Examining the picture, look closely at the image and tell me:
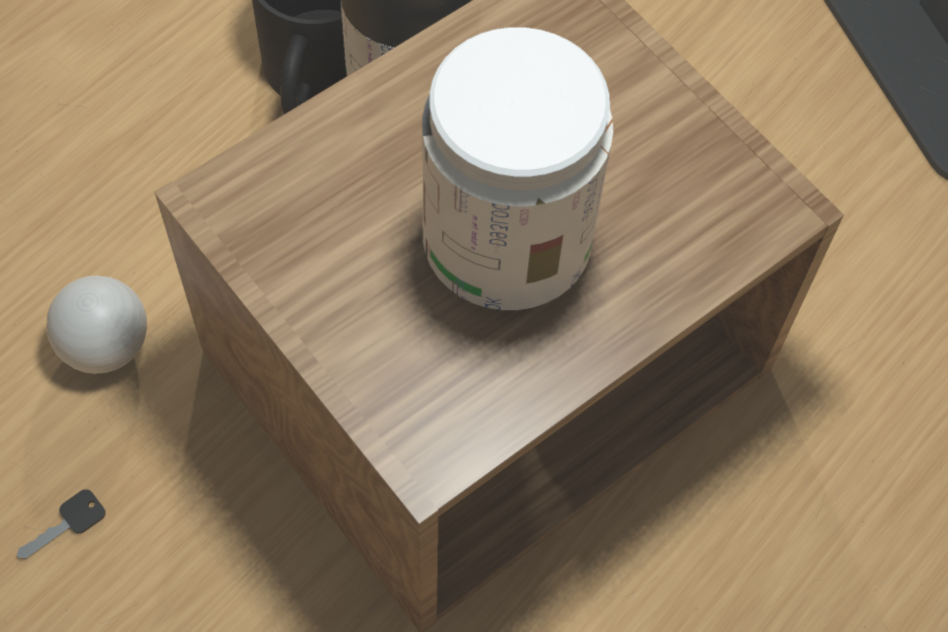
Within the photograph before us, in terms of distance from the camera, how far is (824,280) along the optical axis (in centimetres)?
94.0

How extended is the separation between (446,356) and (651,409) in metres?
0.213

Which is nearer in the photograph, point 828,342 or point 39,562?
point 39,562

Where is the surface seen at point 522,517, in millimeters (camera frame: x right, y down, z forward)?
(27, 113, 854)

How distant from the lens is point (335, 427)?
70.5 cm

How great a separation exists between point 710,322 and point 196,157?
340 millimetres

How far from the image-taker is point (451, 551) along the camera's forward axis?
84.4 centimetres

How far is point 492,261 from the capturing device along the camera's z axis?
676 mm

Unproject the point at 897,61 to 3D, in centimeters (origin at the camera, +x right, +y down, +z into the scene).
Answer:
(27.9, -16.8, 100.6)

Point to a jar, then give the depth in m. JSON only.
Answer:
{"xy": [513, 167], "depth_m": 0.617}

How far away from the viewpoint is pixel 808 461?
885 mm

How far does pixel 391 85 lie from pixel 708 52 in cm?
31.5

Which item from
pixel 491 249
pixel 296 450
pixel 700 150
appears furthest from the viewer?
pixel 296 450

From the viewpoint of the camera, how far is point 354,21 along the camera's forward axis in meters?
0.828

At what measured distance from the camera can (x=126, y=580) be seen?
0.842 meters

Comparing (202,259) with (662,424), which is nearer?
(202,259)

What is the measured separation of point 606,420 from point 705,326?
0.286 ft

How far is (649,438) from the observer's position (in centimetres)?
87.7
